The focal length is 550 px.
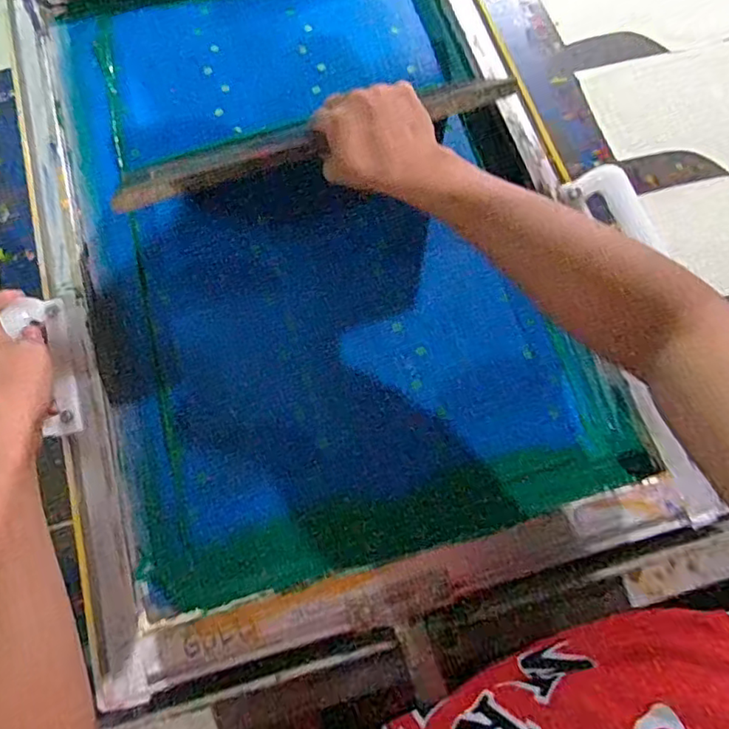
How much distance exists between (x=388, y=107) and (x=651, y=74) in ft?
1.198

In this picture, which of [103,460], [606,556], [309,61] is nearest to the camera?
[103,460]

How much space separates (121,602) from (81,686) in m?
0.086

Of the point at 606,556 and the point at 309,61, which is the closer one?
the point at 606,556

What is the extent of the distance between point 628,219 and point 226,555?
47.9cm

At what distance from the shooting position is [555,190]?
0.560 metres

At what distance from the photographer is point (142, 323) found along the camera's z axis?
50.3 centimetres

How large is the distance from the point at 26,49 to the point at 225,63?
22.2cm

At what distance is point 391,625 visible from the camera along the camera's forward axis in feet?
1.570

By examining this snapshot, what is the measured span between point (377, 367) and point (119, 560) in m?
0.275

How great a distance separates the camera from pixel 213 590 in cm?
48.8

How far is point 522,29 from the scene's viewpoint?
2.054 feet

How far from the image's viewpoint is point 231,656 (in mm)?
463

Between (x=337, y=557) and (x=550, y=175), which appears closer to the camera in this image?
(x=337, y=557)

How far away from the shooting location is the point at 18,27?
51.6 cm

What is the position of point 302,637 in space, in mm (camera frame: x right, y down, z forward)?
(-54, 210, 475)

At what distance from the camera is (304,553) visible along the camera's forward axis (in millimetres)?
496

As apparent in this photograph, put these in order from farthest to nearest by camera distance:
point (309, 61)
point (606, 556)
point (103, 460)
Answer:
1. point (309, 61)
2. point (606, 556)
3. point (103, 460)

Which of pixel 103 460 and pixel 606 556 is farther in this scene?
pixel 606 556

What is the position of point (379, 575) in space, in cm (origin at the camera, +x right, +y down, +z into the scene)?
(0.7, 16.6, 49.0)

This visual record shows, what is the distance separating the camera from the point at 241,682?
1.518ft

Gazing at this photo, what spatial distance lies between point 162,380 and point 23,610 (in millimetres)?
206

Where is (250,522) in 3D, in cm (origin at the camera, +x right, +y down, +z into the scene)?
(-10.3, 13.3, 49.9)
